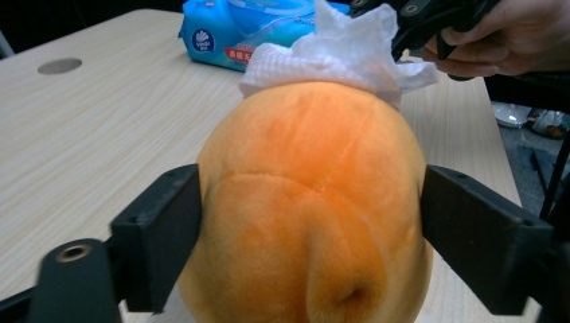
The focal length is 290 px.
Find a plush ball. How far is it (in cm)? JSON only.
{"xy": [311, 252], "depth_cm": 7.4}
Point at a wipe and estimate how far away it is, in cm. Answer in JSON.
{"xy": [340, 55], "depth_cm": 11.5}
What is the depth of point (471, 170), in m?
0.244
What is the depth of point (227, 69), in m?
0.371
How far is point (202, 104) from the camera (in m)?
0.311
